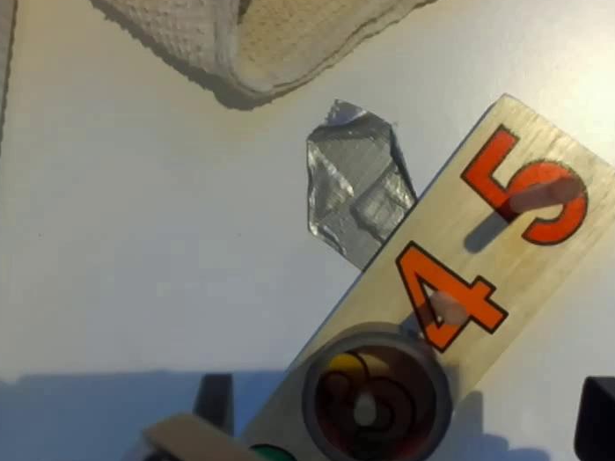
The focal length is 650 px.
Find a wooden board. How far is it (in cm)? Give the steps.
Pixel: (512, 260)
Opposite edges: (372, 261), (497, 357)
Size in the image = sqrt((497 - 372)**2 + (357 - 261)**2) = 158 px
Physical size ~ 5.4 cm
Distance = focal length * physical size / size in the image = 650 * 5.4 / 158 = 22.2 cm
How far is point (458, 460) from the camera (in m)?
0.234
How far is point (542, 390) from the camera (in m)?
0.227
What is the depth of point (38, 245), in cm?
25.1
